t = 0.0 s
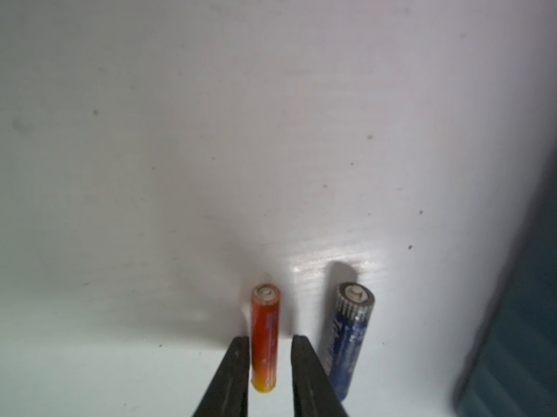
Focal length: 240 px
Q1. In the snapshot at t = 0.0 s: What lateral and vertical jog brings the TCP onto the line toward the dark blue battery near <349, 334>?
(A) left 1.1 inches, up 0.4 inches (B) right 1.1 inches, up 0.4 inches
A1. B

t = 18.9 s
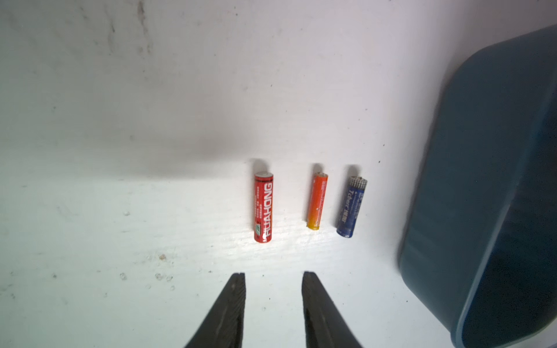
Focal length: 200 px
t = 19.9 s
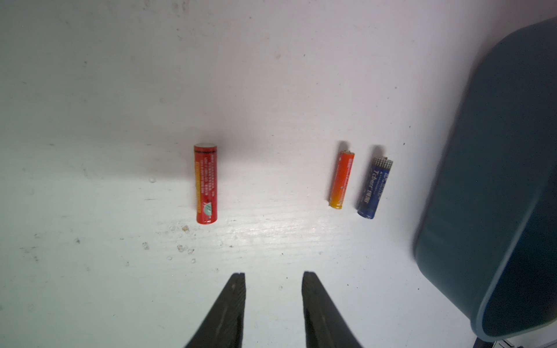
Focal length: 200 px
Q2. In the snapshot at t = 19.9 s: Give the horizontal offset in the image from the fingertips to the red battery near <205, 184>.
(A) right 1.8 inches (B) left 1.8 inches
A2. B

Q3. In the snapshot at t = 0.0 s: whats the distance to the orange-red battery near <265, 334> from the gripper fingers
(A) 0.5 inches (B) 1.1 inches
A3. A

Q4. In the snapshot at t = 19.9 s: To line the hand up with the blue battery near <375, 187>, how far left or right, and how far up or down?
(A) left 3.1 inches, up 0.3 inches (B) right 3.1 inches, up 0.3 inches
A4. B

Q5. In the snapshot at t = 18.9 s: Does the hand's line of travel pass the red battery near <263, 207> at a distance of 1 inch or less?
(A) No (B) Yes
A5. B

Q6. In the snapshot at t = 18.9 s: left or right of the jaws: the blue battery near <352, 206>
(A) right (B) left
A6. A

